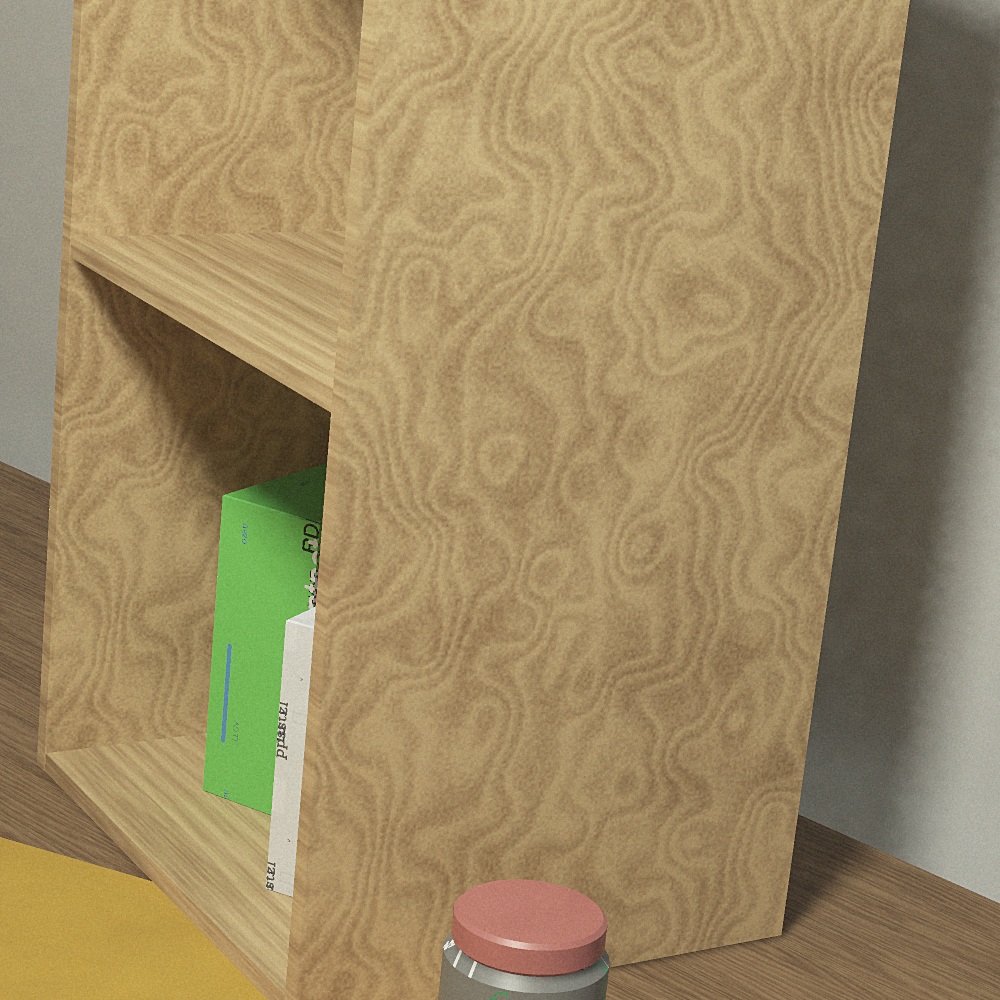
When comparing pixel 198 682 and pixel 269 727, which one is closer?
pixel 269 727

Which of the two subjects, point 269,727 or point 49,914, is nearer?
point 49,914

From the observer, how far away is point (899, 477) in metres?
1.58

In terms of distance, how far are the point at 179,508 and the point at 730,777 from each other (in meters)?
0.36

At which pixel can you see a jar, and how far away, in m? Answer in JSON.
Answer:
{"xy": [525, 944], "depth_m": 1.116}

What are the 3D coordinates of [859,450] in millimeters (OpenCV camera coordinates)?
(212, -29, 1598)

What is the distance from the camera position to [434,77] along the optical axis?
1148mm

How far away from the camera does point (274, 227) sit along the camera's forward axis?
148.8cm

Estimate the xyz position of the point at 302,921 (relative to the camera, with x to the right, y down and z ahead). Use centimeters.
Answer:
(-9.1, 19.4, 124.6)

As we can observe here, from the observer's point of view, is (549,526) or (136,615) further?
(136,615)

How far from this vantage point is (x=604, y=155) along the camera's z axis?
3.950 feet

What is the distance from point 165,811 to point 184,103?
0.38m

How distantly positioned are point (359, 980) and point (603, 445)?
0.28 metres

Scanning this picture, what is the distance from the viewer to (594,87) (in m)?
1.19

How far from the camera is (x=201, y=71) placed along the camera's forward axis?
1.44m

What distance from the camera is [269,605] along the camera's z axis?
143.2 centimetres

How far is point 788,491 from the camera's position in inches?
51.85

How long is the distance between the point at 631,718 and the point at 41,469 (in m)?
0.98
